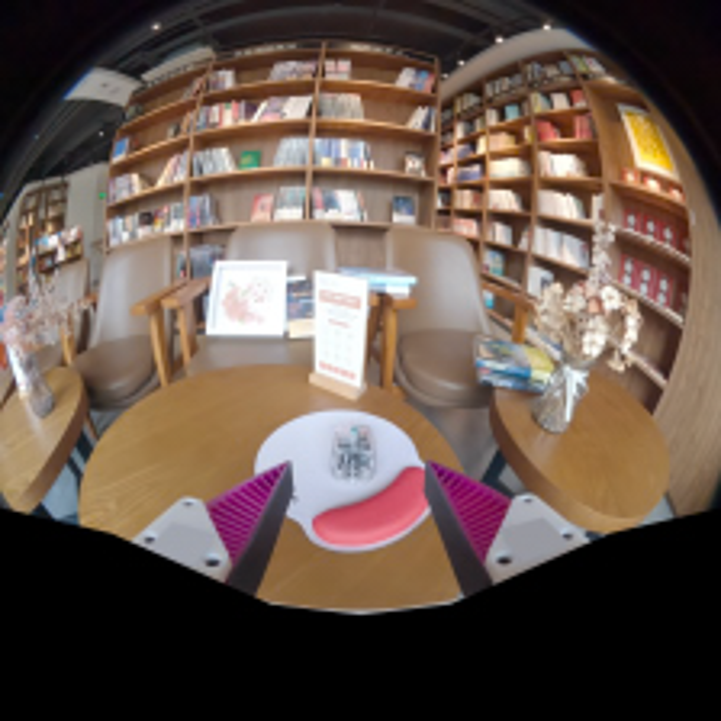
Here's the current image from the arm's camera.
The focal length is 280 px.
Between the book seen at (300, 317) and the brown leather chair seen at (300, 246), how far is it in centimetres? Approximately 30.0 cm.
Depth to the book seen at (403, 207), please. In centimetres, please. Approximately 187.7 cm.
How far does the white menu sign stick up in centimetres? Approximately 20.5 cm.
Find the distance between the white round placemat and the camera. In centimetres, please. Approximately 40.6 cm.
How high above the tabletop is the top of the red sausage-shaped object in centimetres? Approximately 2.2 cm.
